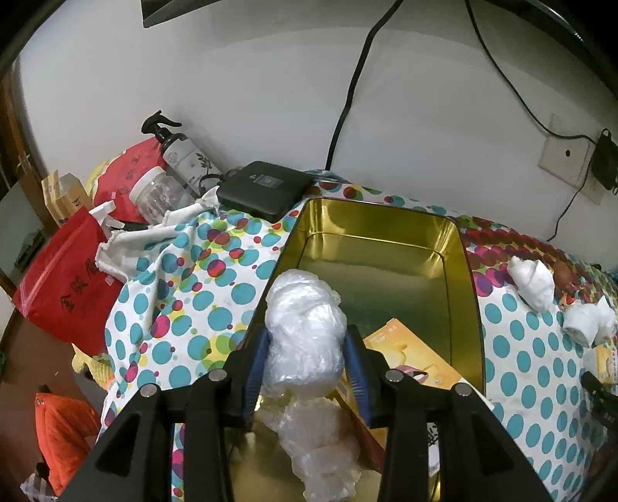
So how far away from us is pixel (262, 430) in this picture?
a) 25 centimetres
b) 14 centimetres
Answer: b
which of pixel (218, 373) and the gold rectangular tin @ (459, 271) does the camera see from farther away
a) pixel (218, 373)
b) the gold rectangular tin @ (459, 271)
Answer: b
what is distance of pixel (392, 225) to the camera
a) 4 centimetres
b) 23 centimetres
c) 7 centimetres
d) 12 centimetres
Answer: b
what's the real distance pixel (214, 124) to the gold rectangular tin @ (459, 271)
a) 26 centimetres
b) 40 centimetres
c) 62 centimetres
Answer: b
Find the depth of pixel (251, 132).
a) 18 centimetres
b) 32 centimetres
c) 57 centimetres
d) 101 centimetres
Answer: b
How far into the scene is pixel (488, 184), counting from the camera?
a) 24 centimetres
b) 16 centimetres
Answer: a
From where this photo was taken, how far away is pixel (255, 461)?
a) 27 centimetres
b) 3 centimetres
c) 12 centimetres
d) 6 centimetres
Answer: c
